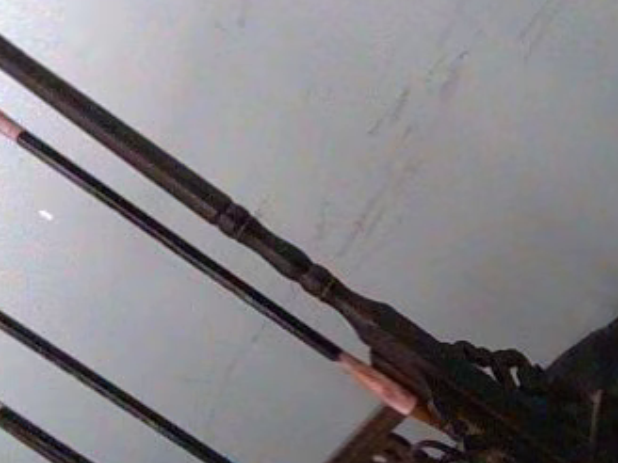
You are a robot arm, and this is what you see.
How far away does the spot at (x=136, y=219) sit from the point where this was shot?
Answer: 12.3 in
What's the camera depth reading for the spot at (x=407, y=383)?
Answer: 11.9 in
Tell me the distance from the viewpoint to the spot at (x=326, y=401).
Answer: 23.8 in
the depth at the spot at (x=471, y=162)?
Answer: 16.5 in
